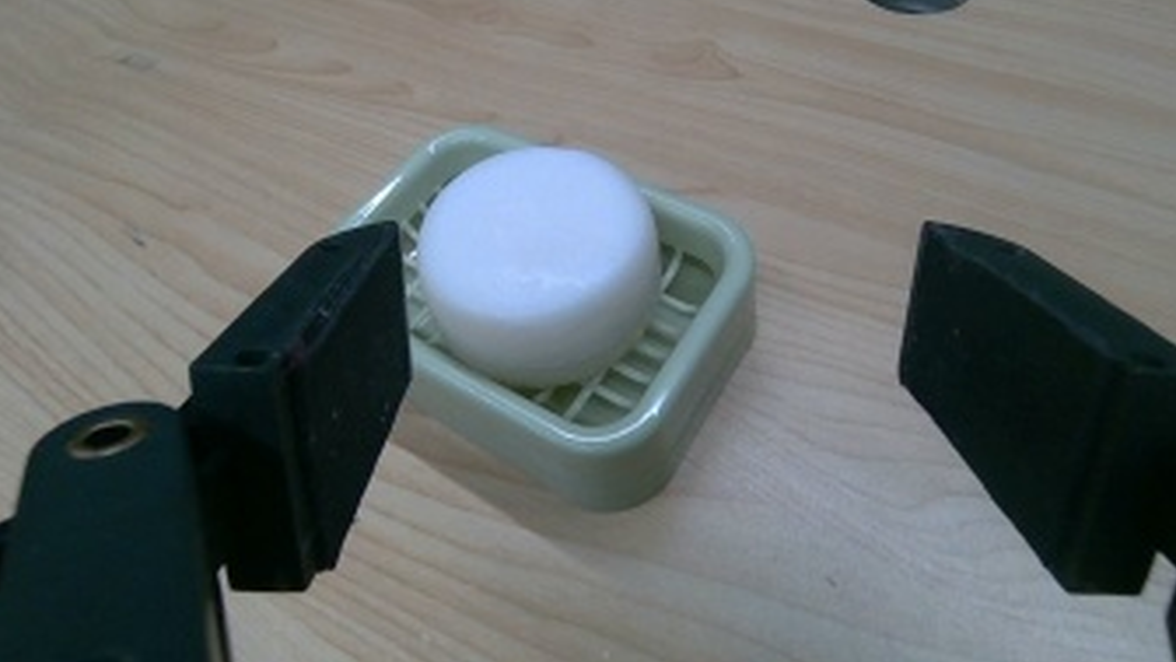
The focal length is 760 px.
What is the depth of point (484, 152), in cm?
25.8
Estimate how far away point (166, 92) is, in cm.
35.6
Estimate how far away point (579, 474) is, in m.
0.190
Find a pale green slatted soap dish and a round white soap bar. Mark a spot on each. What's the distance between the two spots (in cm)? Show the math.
Pale green slatted soap dish: at (596, 432), depth ≈ 18.3 cm
Round white soap bar: at (540, 257), depth ≈ 19.4 cm
Difference in the image plane ≈ 4.4 cm
Depth difference = 19.4 − 18.3 = 1.1 cm
Straight-line distance = √(difference in the image plane² + depth difference²) = √(4.4² + 1.1²) = 4.5 cm
